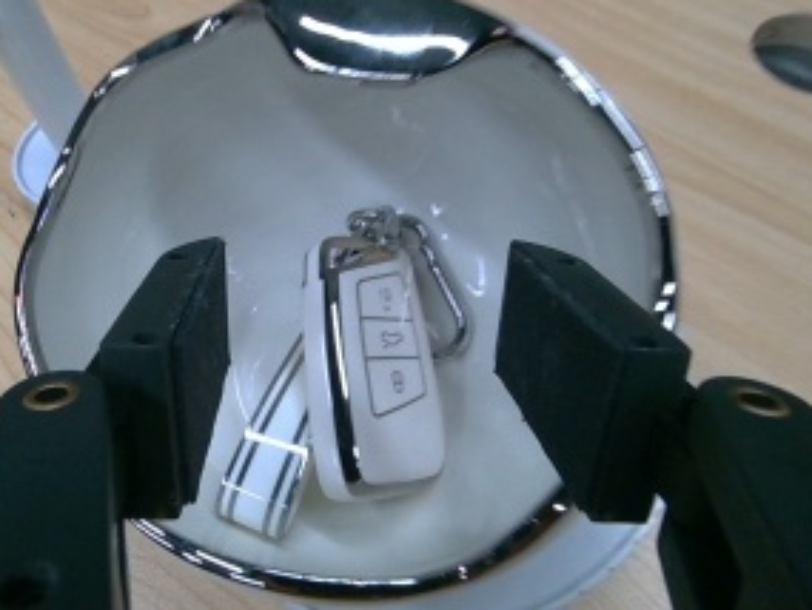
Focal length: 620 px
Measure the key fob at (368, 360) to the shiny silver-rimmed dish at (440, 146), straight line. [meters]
0.059 m
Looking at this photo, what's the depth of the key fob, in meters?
0.151 m
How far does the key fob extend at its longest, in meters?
0.065 m
